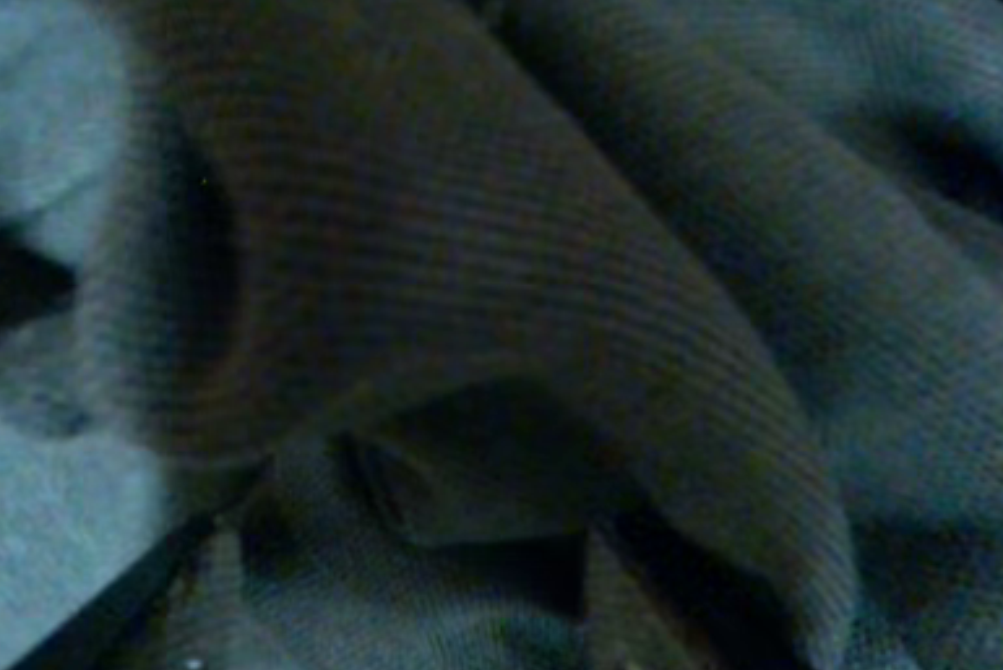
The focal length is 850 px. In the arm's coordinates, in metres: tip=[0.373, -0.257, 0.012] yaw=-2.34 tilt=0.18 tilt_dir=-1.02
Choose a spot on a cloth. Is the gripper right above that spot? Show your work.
Cloth: pixel (600, 144)
Going straight down, the gripper lands at: (407, 555)
Error right in the image ~ 0.017 m
Error up in the image ~ 0.047 m
Image right, in the arm's axes = (cos(yaw), sin(yaw)) = (cos(-2.34), sin(-2.34)) = (-0.696, -0.718)
Image up, in the arm's axes = (-sin(yaw), cos(yaw)) = (0.718, -0.696)
Move = error right * image right + error up * image up = 0.017 * (-0.696, -0.718) + 0.047 * (0.718, -0.696) = (0.022, -0.045) m
New position = tip + move = (0.373, -0.257) + (0.022, -0.045) = (0.395, -0.302) m
Distance to move = sqrt(0.022**2 + (-0.045)**2) = 0.050 m
Lined up (within 0.02 m)? 0.050 >= 0.02, so no
